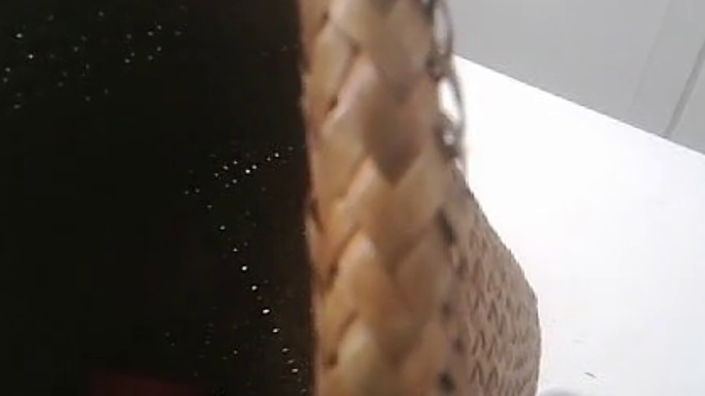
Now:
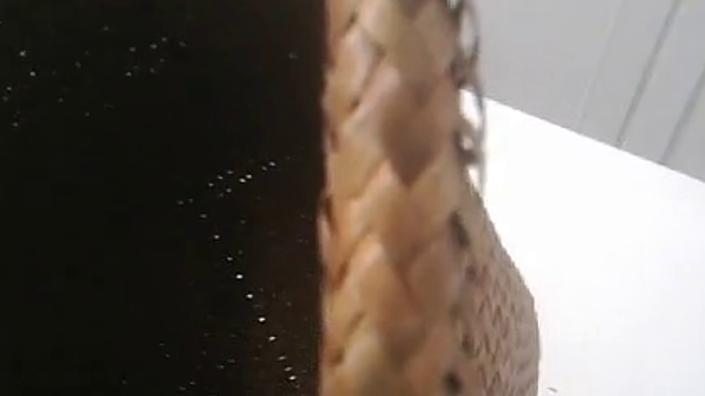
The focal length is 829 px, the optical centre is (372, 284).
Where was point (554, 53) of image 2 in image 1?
[602, 41]
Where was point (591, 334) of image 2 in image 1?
[630, 322]
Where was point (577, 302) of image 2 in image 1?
[618, 290]
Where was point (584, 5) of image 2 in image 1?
out of view
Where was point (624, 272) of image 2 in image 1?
[667, 261]
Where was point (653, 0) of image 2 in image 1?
out of view
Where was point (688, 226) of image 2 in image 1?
out of view
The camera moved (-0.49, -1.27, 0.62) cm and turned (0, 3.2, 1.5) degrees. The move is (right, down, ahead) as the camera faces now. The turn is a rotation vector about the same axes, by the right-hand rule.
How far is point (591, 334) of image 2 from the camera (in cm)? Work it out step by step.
In image 1: (630, 322)
Lens distortion: small
With the camera's turn undone = (630, 322) rotated by (0, -3.2, -1.5) degrees = (581, 315)
Shift in y = 315 - 334 = -19 px
Pixels from centre = 315 - 284 = 31 px
Depth = (focal length * move down - pixels from centre * move ahead) / shift = (829 * (-1.27) - 31 * 0.62) / (-19) = (-1052.83 - 19.22) / (-19) = -1072.05 / (-19) = 56.4 cm
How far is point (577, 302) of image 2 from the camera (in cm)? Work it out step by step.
In image 1: (618, 290)
Lens distortion: small
With the camera's turn undone = (618, 290) rotated by (0, -3.2, -1.5) degrees = (568, 284)
Shift in y = 284 - 302 = -18 px
Pixels from centre = 284 - 284 = 0 px
Depth = (focal length * move down - pixels from centre * move ahead) / shift = (829 * (-1.27) - 0 * 0.62) / (-18) = (-1052.83 - 0) / (-18) = -1052.83 / (-18) = 58.5 cm
